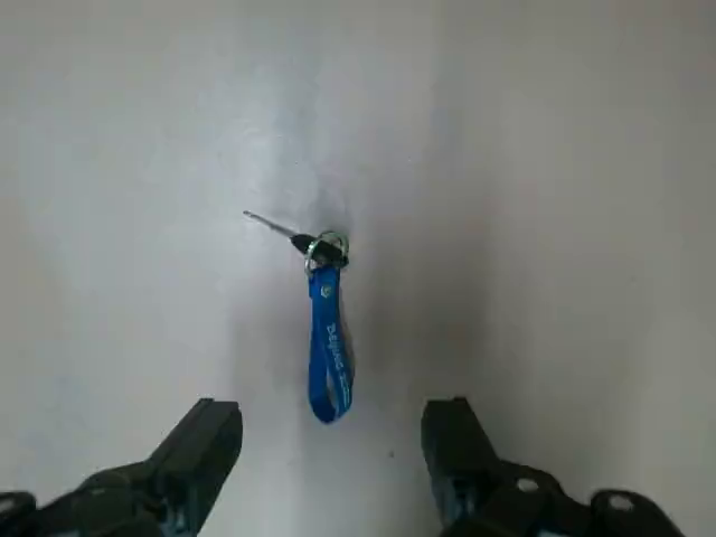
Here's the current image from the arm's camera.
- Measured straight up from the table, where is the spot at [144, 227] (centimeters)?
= 0.0
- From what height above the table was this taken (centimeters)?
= 25.8
